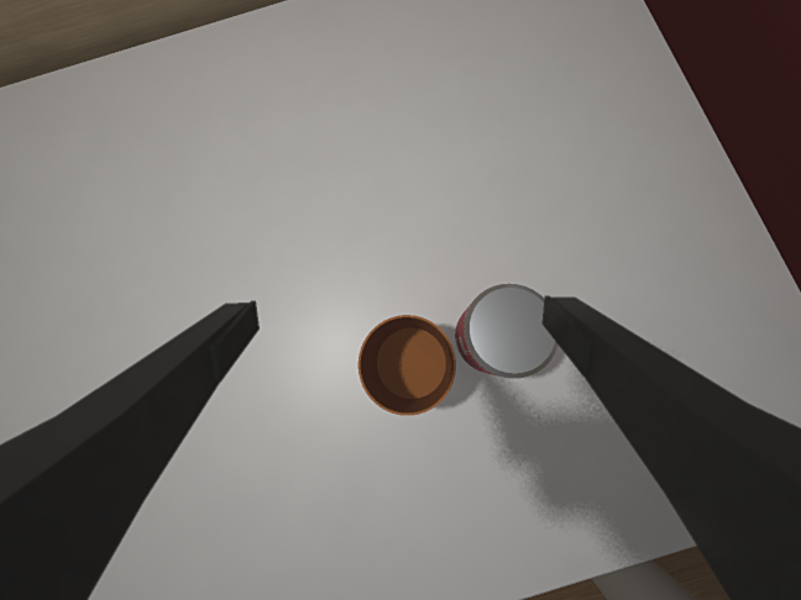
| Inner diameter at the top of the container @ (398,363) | 7.4 centimeters |
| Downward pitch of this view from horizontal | 81° |
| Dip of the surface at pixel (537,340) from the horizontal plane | 0° |
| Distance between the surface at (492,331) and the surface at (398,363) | 13.6 centimeters |
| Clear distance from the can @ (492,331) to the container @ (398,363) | 1.1 centimeters |
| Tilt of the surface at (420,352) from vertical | 90° |
